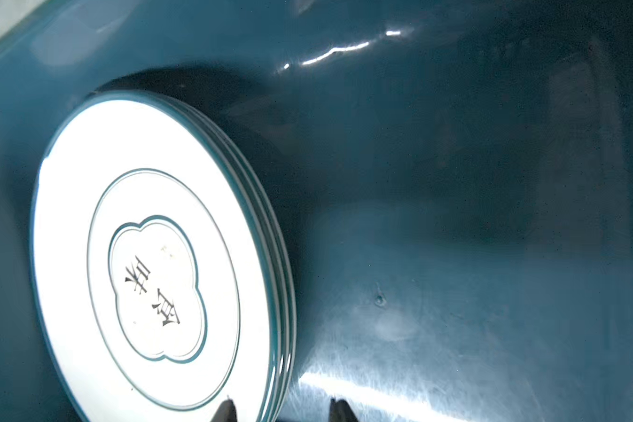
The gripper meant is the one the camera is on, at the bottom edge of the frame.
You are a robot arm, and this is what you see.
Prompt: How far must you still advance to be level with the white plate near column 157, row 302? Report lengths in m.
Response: Around 0.081m.

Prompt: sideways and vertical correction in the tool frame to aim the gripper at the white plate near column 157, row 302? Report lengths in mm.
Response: Left: 67mm and down: 23mm.

